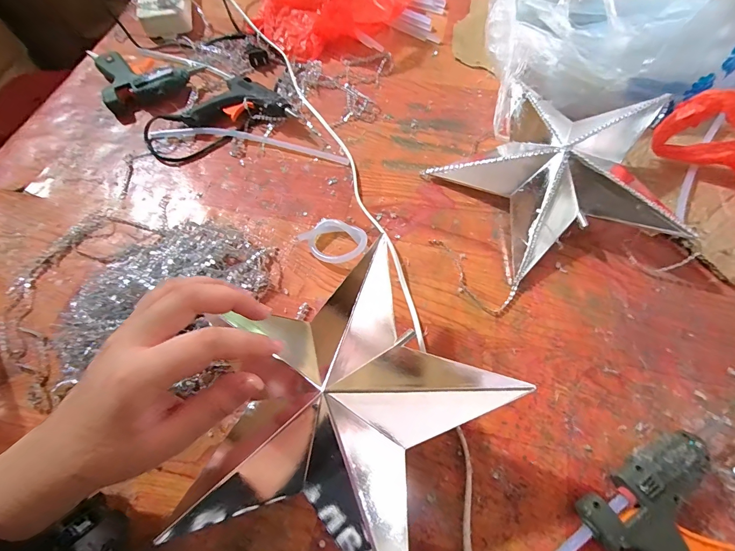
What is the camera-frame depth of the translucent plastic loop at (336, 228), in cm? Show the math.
Opposite edges: (296, 237), (367, 237)
Actual size across the line of sight: about 7.7 cm
Apparent size = 367 - 296 = 71 px
Focal length: about 350 px
Depth = focal length * actual size / apparent size = 350 * 7.7 / 71 = 38.0 cm
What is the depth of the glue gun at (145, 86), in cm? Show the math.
Opposite edges: (87, 53), (190, 78)
Actual size across the line of sight: about 14.9 cm
Apparent size = sqrt((190 - 87)^2 + (78 - 53)^2) = 106 px
Depth = focal length * actual size / apparent size = 350 * 14.9 / 106 = 49.2 cm
